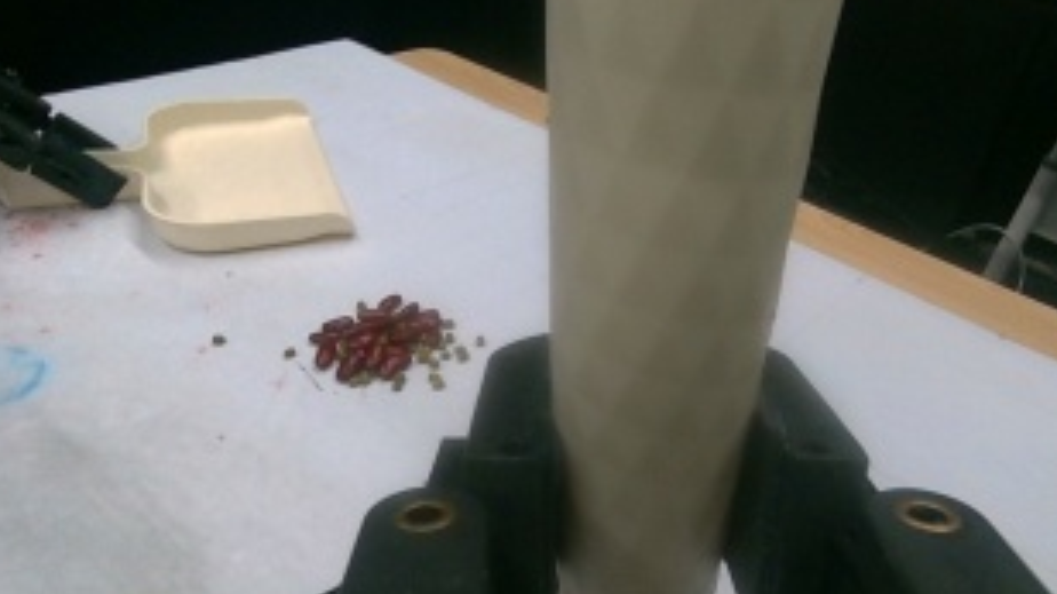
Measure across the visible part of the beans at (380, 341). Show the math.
Actual span ≈ 6.2 cm
Endpoints: (310, 341), (447, 341)
Span in pixels = 447 - 310 = 137 px
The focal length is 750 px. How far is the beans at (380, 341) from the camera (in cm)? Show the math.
Depth = focal length · actual span / span in pixels = 750 · 6.2 / 137 = 33.9 cm
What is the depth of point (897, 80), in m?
1.751
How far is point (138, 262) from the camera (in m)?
0.379
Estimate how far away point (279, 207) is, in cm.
43.1
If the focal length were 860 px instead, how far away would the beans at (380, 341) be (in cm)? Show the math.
Depth = focal length · actual span / span in pixels = 860 · 6.2 / 137 = 38.9 cm
